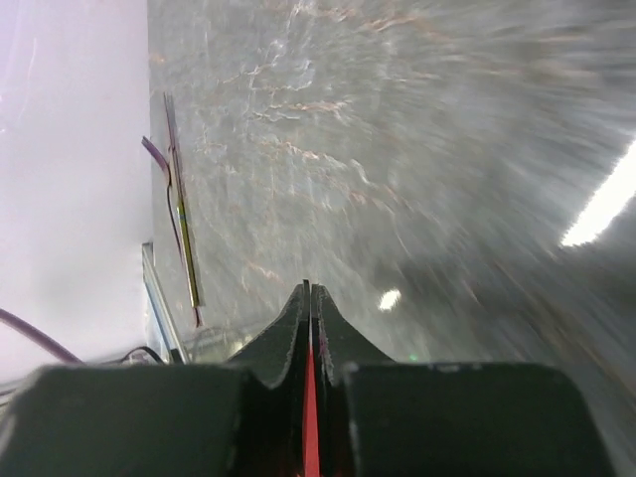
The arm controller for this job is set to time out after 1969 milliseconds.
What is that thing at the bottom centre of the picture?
It is a pair of black gripper fingers with a narrow red strip showing between them.
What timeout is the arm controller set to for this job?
The arm controller is set to time out after 1969 milliseconds.
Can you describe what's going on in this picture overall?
A close view looks across a shiny grey surface with brownish, marble-like veining and bright light reflections. Dark gripper fingers fill the bottom edge, and a plain whitish area runs along the left. A few thin, long items lie near the border between the white area and the grey surface.
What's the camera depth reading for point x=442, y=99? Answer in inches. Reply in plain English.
Measured from the camera, point x=442, y=99 is 4.5 in away.
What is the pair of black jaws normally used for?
Gripping and picking up objects.
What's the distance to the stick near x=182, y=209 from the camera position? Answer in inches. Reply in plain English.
In this image, the depth of the stick near x=182, y=209 is roughly 15.8 in.
